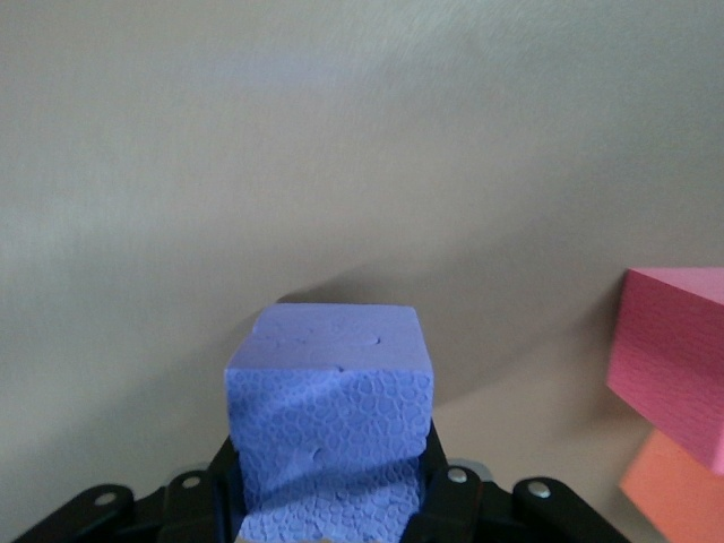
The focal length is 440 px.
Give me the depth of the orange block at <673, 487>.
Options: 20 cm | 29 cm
20 cm
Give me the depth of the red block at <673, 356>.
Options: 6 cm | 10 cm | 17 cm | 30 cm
17 cm
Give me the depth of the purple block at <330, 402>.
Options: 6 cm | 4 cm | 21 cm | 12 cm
12 cm
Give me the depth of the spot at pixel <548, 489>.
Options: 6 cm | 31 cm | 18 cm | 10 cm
10 cm
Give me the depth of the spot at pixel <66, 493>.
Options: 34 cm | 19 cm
19 cm
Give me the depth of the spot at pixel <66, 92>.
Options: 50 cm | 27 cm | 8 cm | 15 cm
15 cm
